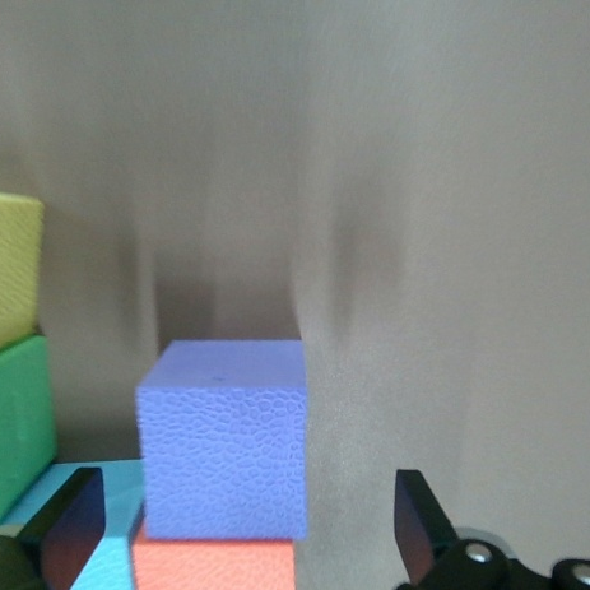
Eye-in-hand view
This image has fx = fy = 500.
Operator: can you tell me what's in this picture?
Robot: a few colorful blocks are stacked together on the left side of a plain grey surface, with black gripper fingers poking in at the bottom.
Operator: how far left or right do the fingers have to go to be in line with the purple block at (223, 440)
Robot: 0.8 cm to the left
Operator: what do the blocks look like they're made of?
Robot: they look like they're made of textured foam.
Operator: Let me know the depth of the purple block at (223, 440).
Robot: about 16.2 cm
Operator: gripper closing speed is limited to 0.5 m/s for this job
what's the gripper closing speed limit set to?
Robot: it's set to 0.5 m/s.
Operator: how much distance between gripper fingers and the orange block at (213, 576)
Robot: about 3.5 cm
